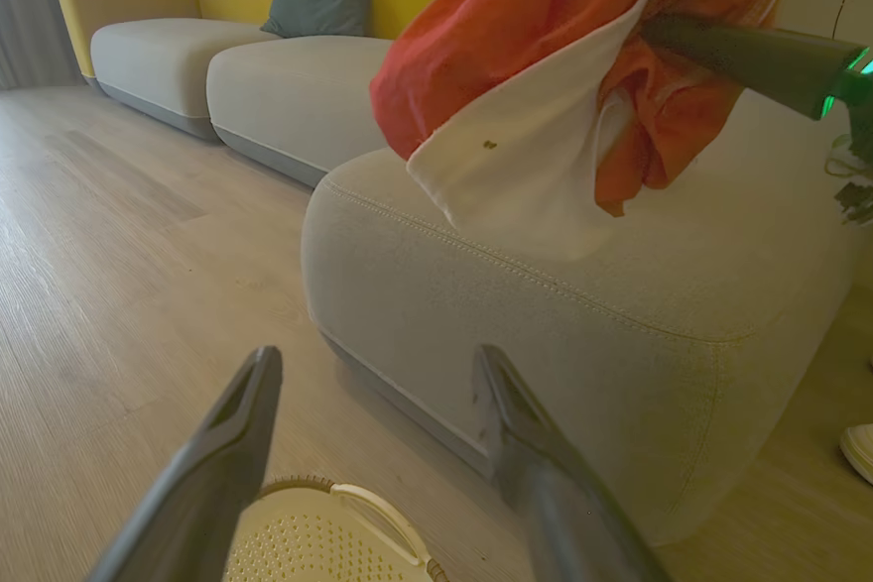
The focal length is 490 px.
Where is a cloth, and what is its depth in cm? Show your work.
Position in the image: (524, 50)
Edges: (373, 107), (731, 107)
Apparent size = 731 - 373 = 358 px
Physical size: about 15.2 cm
Depth = focal length * physical size / apparent size = 490 * 15.2 / 358 = 20.8 cm
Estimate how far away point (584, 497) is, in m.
0.068
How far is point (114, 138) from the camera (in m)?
1.878
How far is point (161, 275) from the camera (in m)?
1.061
